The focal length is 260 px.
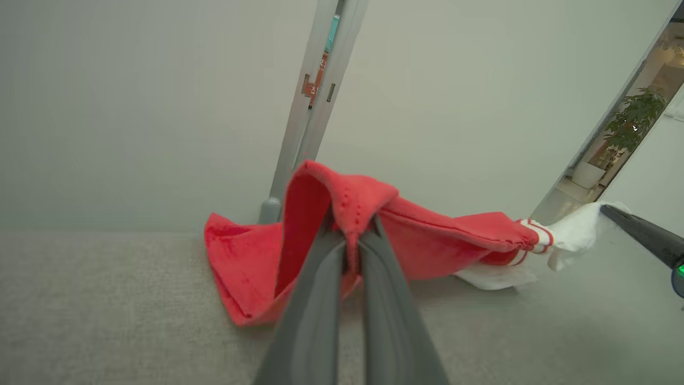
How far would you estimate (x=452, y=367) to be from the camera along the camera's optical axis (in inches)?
7.55

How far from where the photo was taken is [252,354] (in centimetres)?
15.7

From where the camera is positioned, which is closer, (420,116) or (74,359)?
(74,359)

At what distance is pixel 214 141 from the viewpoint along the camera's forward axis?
463 millimetres

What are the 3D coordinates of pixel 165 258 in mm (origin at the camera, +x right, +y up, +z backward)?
(-139, -59, -202)

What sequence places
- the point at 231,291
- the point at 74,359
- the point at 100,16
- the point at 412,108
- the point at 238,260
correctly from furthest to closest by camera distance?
the point at 412,108, the point at 100,16, the point at 238,260, the point at 231,291, the point at 74,359

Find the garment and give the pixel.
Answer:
(443, 241)

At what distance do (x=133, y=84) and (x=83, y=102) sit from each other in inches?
2.99

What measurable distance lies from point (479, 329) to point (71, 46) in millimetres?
594

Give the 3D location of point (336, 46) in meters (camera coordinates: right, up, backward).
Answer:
(-0.009, 0.244, -0.461)

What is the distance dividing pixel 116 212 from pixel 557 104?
112.3 centimetres

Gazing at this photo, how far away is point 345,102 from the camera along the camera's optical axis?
52.0cm

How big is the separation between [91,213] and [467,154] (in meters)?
0.850

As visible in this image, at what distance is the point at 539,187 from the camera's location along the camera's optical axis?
95.7 cm

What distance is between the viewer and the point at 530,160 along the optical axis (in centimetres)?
84.5

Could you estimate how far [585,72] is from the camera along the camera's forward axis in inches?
28.40

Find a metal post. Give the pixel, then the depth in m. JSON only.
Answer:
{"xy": [315, 107], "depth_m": 0.502}

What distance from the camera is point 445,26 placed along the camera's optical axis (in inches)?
20.20

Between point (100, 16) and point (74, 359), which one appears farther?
point (100, 16)
